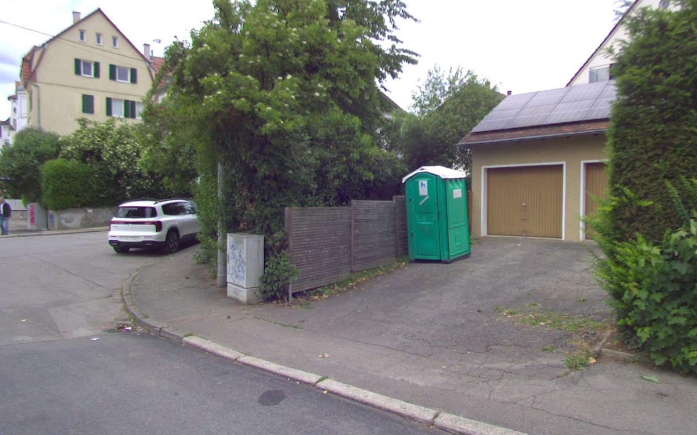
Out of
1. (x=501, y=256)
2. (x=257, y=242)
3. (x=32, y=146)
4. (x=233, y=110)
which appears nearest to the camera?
(x=233, y=110)

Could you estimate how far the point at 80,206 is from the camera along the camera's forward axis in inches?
1027

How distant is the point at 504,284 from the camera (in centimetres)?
799

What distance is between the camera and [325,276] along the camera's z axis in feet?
28.5

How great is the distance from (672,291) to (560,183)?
33.4ft

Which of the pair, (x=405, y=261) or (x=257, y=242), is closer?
(x=257, y=242)

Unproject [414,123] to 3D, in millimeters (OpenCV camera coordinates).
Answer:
(3194, -4388, 22335)

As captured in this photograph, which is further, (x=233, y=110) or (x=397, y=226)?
(x=397, y=226)

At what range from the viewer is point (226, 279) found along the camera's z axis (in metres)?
9.22

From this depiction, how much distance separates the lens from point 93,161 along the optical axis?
2643cm

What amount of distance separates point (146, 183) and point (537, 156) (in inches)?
897

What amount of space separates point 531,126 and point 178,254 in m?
11.4

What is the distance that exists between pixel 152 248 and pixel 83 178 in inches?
556

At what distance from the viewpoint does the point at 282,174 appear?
26.5ft

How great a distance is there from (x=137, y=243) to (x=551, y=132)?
41.4ft

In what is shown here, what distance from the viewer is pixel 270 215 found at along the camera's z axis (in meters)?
8.06

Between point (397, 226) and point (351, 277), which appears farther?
point (397, 226)

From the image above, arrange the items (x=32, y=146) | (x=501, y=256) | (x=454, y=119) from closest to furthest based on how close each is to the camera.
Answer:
(x=501, y=256) < (x=454, y=119) < (x=32, y=146)

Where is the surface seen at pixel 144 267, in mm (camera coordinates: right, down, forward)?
(-5291, 1274, 12384)

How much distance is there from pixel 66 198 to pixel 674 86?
1092 inches

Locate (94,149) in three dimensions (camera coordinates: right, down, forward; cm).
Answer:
(-1397, -363, 2626)

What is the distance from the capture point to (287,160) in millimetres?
7677

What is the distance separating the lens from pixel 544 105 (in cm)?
1488
